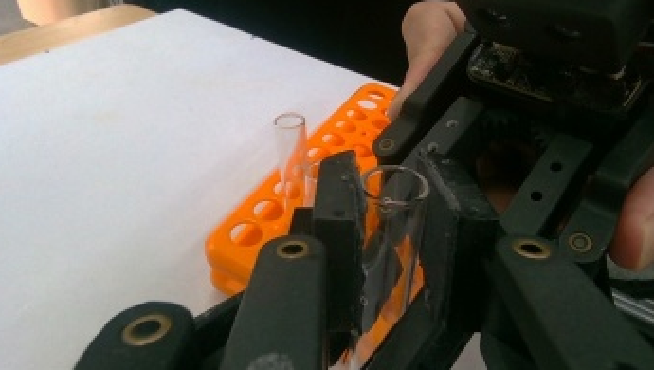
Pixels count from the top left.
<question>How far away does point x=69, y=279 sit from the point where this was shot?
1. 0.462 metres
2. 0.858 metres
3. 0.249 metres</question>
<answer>3</answer>
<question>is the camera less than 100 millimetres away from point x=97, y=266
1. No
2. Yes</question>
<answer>1</answer>
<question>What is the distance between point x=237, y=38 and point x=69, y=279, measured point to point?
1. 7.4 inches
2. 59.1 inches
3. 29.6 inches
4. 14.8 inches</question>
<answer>4</answer>
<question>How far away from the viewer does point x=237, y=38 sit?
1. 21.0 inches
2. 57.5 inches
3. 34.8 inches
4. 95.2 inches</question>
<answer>1</answer>
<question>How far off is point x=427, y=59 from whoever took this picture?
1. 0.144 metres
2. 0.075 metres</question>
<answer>1</answer>
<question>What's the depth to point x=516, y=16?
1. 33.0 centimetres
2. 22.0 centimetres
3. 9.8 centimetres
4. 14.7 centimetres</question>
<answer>3</answer>
